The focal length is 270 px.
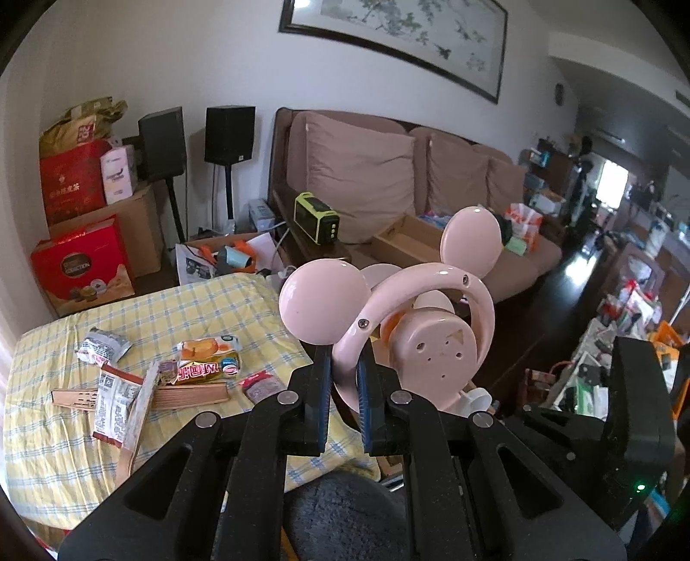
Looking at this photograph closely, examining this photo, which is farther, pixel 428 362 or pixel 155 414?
pixel 155 414

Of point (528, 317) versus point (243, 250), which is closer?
point (243, 250)

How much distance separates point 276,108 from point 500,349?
162.3cm

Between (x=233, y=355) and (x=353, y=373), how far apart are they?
0.867 feet

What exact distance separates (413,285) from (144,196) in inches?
32.48

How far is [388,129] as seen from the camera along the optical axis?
111.1cm

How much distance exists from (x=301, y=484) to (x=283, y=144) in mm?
1167

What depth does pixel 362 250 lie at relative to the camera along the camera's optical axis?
1.003 meters

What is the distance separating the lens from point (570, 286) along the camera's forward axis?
1.920 meters

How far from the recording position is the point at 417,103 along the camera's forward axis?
127.5 cm

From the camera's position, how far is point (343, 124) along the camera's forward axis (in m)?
0.945

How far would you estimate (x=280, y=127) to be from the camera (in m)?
1.007

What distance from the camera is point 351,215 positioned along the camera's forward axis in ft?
3.250

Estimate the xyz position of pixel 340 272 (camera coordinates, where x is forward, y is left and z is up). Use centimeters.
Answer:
(10.4, 0.1, 0.2)

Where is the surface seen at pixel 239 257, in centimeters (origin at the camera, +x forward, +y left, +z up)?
(79.8, 32.5, 6.5)

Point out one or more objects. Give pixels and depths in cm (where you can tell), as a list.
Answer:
- yellow checked cloth [60,379]
- wooden folding fan [190,395]: 26.5 cm
- pink hand fan [435,345]: 10.9 cm

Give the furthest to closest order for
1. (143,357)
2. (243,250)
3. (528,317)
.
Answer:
(528,317) > (243,250) > (143,357)

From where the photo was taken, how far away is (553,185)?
2048mm
